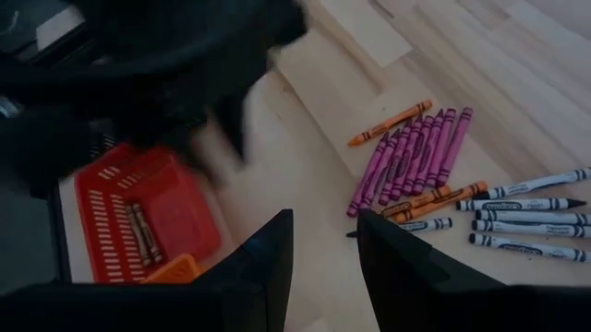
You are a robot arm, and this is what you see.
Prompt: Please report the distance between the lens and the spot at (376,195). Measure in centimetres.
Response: 28.4 centimetres

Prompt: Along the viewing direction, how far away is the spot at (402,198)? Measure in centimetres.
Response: 27.9 centimetres

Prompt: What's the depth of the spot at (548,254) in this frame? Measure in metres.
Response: 0.229 metres

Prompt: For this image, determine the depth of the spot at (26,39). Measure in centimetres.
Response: 54.7 centimetres

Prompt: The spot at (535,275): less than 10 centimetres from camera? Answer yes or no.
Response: No

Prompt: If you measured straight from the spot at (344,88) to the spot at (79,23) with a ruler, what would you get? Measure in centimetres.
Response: 49.8 centimetres

